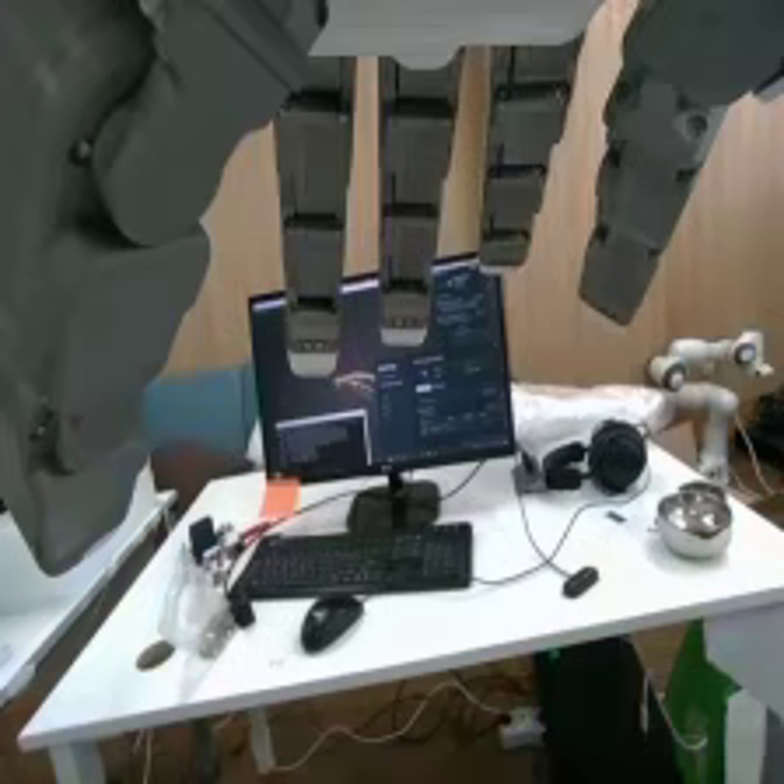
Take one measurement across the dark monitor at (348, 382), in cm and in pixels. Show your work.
True size ≈ 52.9 cm
Endpoints: (261, 394), (507, 361)
Apparent size = √((507 - 261)² + (394 - 361)²) = 248 px
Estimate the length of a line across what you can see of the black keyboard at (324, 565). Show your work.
True size ≈ 43.7 cm
Endpoints: (241, 572), (472, 555)
Apparent size = √((472 - 241)² + (572 - 555)²) = 232 px
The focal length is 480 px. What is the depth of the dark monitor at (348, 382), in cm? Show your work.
Distance from the camera = focal length × true size / apparent size = 480 × 52.9 / 248 = 102.4 cm
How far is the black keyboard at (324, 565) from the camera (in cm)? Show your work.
Distance from the camera = focal length × true size / apparent size = 480 × 43.7 / 232 = 90.4 cm
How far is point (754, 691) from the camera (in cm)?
74.0
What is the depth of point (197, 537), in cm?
102.8
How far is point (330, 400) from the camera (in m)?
1.032
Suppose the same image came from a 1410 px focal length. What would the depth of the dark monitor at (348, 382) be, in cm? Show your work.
Distance from the camera = focal length × true size / apparent size = 1410 × 52.9 / 248 = 300.8 cm
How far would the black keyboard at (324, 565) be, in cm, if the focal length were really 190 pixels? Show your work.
Distance from the camera = focal length × true size / apparent size = 190 × 43.7 / 232 = 35.8 cm
